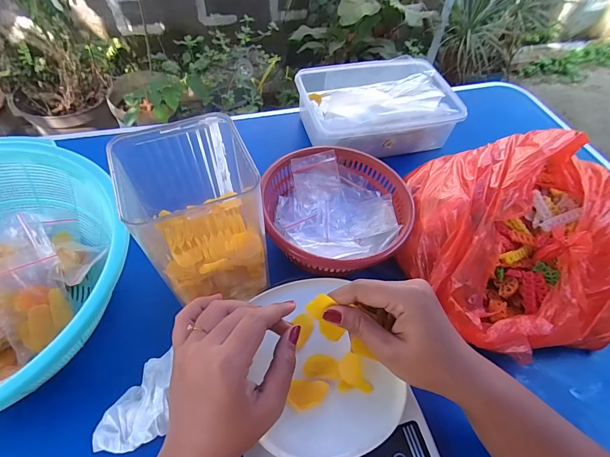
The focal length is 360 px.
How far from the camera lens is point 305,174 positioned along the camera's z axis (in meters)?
0.461

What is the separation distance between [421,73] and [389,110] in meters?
0.118

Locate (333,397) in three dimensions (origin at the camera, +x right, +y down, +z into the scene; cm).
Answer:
(2.5, 14.6, 30.6)

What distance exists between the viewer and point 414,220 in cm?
40.4

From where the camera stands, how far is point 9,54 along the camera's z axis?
1.589m

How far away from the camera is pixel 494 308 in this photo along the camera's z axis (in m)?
0.361

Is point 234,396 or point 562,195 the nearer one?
point 234,396

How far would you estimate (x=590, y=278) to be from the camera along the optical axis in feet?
1.144

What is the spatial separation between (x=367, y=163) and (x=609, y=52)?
2.457 meters

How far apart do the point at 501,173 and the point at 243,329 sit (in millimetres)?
344

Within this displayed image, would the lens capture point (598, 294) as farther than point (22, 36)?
No

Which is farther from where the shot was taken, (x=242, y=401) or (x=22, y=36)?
(x=22, y=36)

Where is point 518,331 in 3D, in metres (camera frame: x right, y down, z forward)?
(0.195, 0.094, 0.325)

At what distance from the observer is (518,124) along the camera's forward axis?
2.246 feet

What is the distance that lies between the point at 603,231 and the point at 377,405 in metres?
0.286

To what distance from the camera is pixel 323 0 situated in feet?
4.971

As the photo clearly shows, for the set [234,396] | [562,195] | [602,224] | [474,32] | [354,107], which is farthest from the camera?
[474,32]

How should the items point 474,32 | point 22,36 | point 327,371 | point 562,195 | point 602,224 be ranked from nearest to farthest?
1. point 327,371
2. point 602,224
3. point 562,195
4. point 474,32
5. point 22,36

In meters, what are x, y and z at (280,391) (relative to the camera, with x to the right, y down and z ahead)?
(-0.018, 0.121, 0.264)

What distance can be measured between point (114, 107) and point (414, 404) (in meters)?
1.381

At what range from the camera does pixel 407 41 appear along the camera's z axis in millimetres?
1941

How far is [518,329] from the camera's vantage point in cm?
32.7

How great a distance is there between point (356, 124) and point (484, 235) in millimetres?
235
